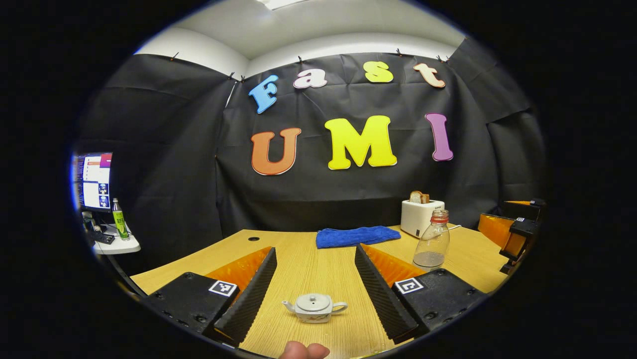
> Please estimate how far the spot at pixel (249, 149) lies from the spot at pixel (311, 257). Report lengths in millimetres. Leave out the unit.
771
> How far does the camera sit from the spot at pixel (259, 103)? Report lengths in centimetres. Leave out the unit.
91.5
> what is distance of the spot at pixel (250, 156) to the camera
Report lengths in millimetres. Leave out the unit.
885
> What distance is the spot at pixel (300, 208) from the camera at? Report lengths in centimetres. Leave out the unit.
79.2
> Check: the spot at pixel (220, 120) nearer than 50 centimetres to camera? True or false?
false
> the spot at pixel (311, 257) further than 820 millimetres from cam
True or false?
false
